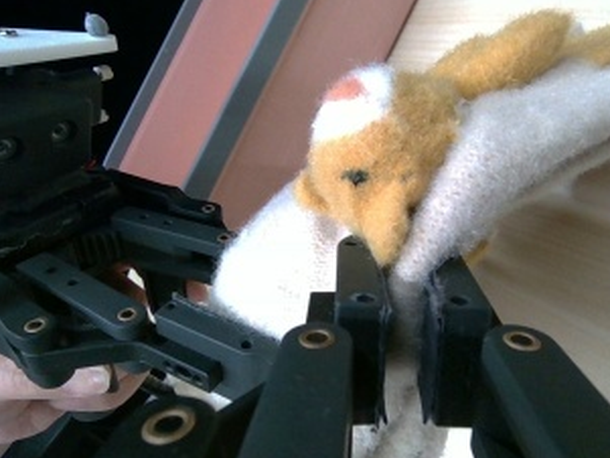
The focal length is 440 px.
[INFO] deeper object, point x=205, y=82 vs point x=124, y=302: point x=205, y=82
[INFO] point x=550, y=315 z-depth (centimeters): 16.2
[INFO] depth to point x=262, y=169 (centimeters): 26.3
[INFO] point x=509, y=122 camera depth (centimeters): 8.9
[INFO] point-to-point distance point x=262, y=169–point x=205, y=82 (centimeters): 19.3
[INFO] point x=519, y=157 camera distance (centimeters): 8.7
